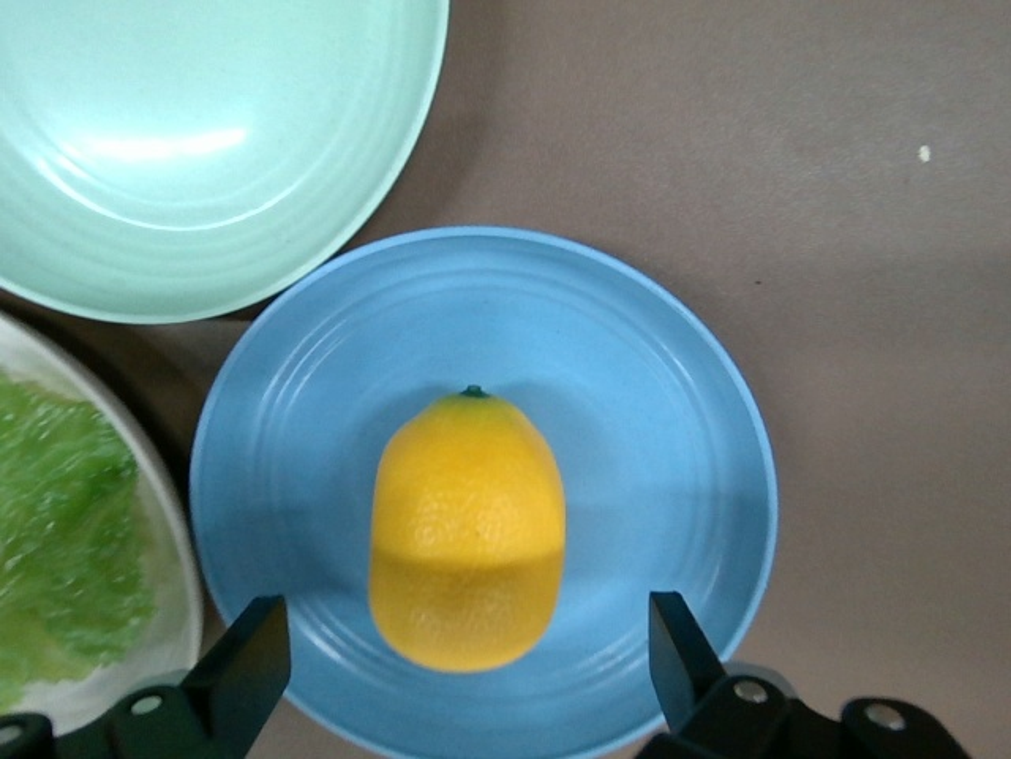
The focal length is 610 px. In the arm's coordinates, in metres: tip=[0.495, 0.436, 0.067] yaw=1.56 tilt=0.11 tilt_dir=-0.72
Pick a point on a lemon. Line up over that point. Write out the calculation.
Lemon: pixel (468, 509)
Spot straight below the gripper: (472, 592)
Gap right in the image: about -0.001 m
Gap up in the image: about 0.023 m
Image right, in the arm's axes = (cos(yaw), sin(yaw)) = (cos(1.56), sin(1.56)) = (0.011, 1.000)
Image up, in the arm's axes = (-sin(yaw), cos(yaw)) = (-1.000, 0.011)
Move = gap right * image right + gap up * image up = -0.001 * (0.011, 1.000) + 0.023 * (-1.000, 0.011) = (-0.023, -0.001) m
Goal = tip + move = (0.495, 0.436) + (-0.023, -0.001) = (0.472, 0.435) m
Distance to move = sqrt((-0.023)^2 + (-0.001)^2) = 0.023 m
Already lined up (within 0.02 m)? 0.023 >= 0.02, so no
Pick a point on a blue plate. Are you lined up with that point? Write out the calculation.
Blue plate: pixel (534, 317)
Spot straight below the gripper: (472, 592)
Gap right in the image: about 0.016 m
Gap up in the image: about 0.071 m
Image right, in the arm's axes = (cos(yaw), sin(yaw)) = (cos(1.56), sin(1.56)) = (0.011, 1.000)
Image up, in the arm's axes = (-sin(yaw), cos(yaw)) = (-1.000, 0.011)
Move = gap right * image right + gap up * image up = 0.016 * (0.011, 1.000) + 0.071 * (-1.000, 0.011) = (-0.071, 0.017) m
Goal = tip + move = (0.495, 0.436) + (-0.071, 0.017) = (0.424, 0.453) m
Distance to move = sqrt((-0.071)^2 + 0.017^2) = 0.073 m
Lined up (within 0.02 m)? 0.073 >= 0.02, so no
